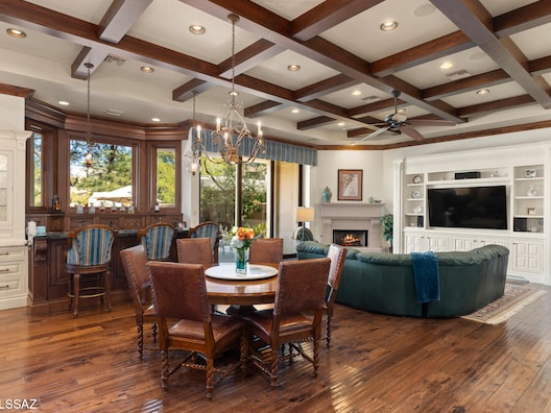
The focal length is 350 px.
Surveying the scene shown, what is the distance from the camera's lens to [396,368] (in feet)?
9.51

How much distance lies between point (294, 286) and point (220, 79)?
2999 mm

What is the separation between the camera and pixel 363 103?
238 inches

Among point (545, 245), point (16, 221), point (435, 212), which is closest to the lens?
point (16, 221)

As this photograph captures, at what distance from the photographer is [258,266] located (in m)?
3.62

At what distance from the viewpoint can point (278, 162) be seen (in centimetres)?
862

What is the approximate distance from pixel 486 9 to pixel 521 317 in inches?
135

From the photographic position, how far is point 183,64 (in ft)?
13.2

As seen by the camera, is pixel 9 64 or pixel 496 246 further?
pixel 496 246

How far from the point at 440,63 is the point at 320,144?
425 centimetres

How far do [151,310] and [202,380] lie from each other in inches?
28.5

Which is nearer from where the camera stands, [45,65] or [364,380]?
[364,380]

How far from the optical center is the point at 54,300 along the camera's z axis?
14.8 feet

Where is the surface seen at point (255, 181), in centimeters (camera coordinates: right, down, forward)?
(-48, -58, 819)

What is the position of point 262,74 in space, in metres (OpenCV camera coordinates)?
(-0.17, -1.77, 4.67)

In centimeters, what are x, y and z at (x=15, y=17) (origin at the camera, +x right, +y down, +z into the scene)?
(-219, -160, 295)

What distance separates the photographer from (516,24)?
3.08 metres

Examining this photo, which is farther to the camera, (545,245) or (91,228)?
(545,245)

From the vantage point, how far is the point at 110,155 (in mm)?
6173

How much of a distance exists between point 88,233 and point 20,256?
1158 mm

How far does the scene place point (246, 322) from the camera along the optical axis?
2.84 m

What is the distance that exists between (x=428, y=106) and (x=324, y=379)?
4.61 meters

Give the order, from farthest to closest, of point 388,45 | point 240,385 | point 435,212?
1. point 435,212
2. point 388,45
3. point 240,385
